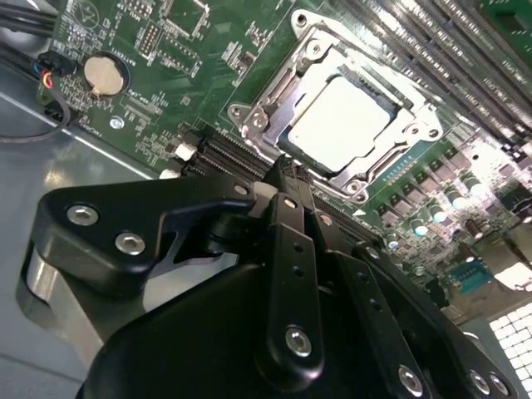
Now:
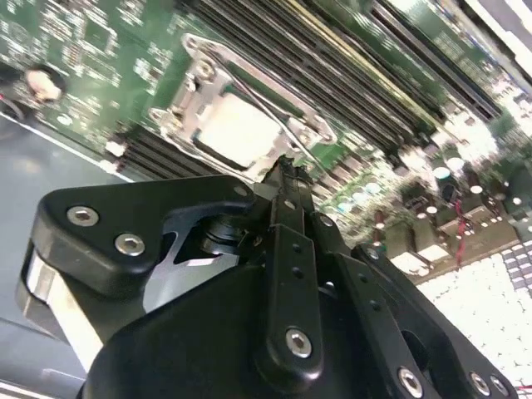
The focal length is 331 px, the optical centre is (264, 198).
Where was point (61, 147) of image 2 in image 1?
[105, 156]
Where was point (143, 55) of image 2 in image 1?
[237, 37]
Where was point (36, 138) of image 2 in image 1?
[75, 145]
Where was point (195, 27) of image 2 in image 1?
[309, 1]
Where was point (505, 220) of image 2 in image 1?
out of view
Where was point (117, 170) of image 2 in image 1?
hidden
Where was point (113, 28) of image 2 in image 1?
[207, 3]
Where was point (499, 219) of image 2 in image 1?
out of view
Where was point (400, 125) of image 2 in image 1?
[517, 113]
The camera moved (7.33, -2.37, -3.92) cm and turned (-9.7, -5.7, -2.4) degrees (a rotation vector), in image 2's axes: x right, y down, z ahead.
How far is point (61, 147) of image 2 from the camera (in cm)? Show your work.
In image 1: (105, 156)
Lens distortion: small
Corrected for the turn = (105, 156) rotated by (9.7, 5.7, 2.4) degrees = (142, 94)
Parallax in x = 142 - 61 = 81 px
Pixels from centre = 142 - 264 = -122 px
Depth = (focal length * move right - pixels from centre * move ahead) / parallax = (331 * 7.33 - (-122) * (-3.92)) / 81 = (2426.23 - 478.24) / 81 = 1947.99 / 81 = 24.0 cm
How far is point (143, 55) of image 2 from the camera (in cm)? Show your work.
In image 1: (237, 37)
Lens distortion: small
Corrected for the turn = (237, 37) rotated by (9.7, 5.7, 2.4) degrees = (278, -39)
Parallax in x = 278 - 143 = 135 px
Pixels from centre = 278 - 264 = 14 px
Depth = (focal length * move right - pixels from centre * move ahead) / parallax = (331 * 7.33 - 14 * (-3.92)) / 135 = (2426.23 - (-54.88)) / 135 = 2481.11 / 135 = 18.4 cm
